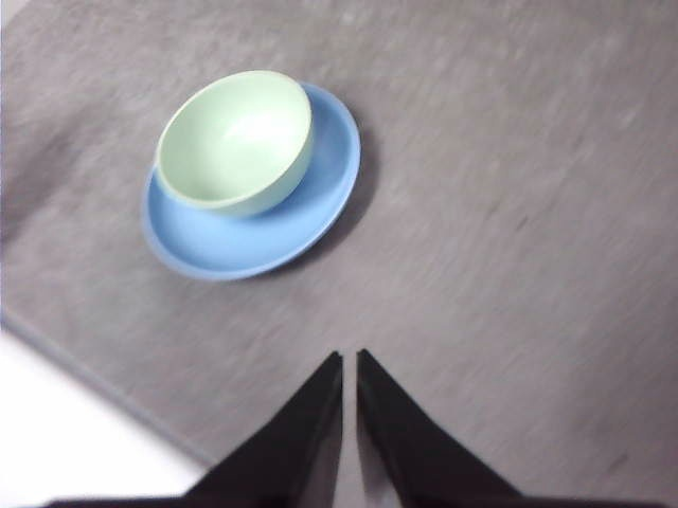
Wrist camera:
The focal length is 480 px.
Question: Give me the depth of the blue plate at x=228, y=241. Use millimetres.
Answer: It's roughly 411 millimeters from the lens.

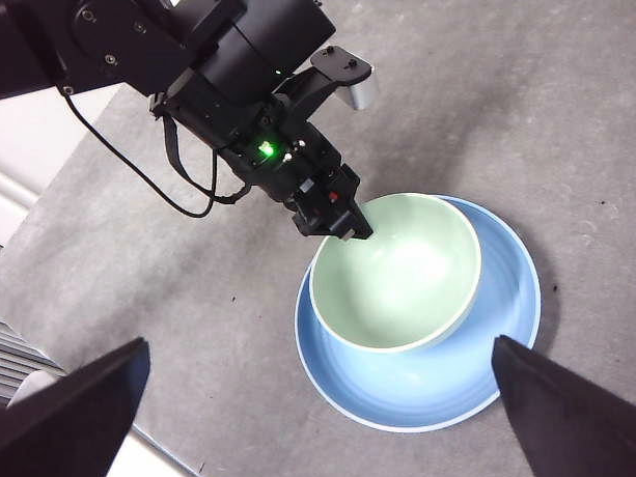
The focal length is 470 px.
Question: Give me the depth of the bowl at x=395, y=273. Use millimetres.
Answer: It's roughly 416 millimeters from the lens.

